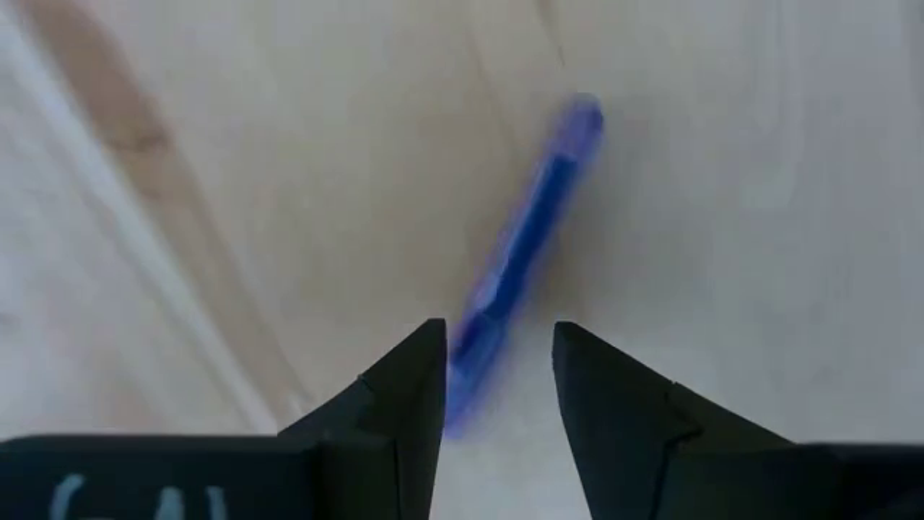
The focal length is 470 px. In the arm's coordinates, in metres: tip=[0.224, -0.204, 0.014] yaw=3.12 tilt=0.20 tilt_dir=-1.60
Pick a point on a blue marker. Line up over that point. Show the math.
Blue marker: at (514, 260)
Where the gripper would land: (504, 332)
Offset right in the image ≈ 0.003 m
Offset up in the image ≈ 0.019 m
Image right, in the arm's axes = (cos(yaw), sin(yaw)) = (cos(3.12), sin(3.12)) = (-1.000, 0.022)
Image up, in the arm's axes = (-sin(yaw), cos(yaw)) = (-0.022, -1.000)
Move = offset right × image right + offset up × image up = 0.003 × (-1.000, 0.022) + 0.019 × (-0.022, -1.000) = (-0.003, -0.019) m
Goal = tip + move = (0.224, -0.204) + (-0.003, -0.019) = (0.221, -0.223) m
Length of the move = √((-0.003)² + (-0.019)²) = 0.019 m
Already lined up (within 0.02 m)? 0.019 < 0.02, so yes
